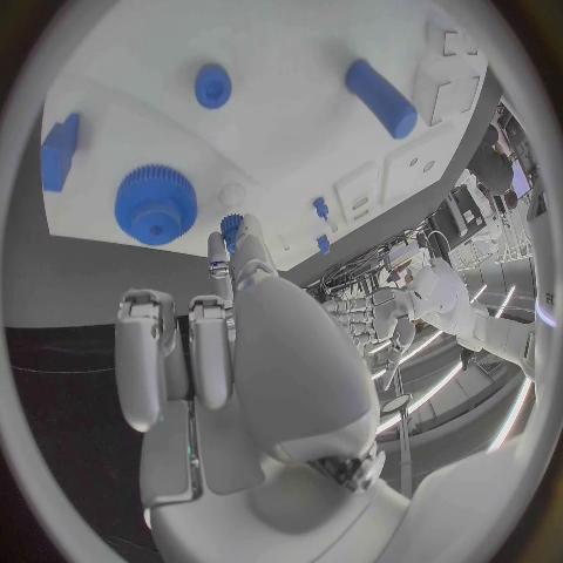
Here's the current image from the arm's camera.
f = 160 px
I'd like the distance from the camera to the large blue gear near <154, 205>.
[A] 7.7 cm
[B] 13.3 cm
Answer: [A] 7.7 cm
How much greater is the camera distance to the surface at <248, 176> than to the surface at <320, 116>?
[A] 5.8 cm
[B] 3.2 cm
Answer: [B] 3.2 cm
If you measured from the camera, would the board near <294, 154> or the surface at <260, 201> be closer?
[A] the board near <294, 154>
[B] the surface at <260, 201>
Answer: [A] the board near <294, 154>
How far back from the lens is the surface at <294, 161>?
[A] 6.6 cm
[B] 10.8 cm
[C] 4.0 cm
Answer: [B] 10.8 cm
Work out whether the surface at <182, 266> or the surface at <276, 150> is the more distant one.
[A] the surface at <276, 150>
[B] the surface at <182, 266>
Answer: [B] the surface at <182, 266>
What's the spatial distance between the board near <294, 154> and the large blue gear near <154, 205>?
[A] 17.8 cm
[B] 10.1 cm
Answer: [B] 10.1 cm
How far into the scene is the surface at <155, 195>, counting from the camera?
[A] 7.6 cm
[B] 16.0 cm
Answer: [A] 7.6 cm
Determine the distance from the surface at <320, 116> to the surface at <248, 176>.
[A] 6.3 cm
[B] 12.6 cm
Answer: [A] 6.3 cm
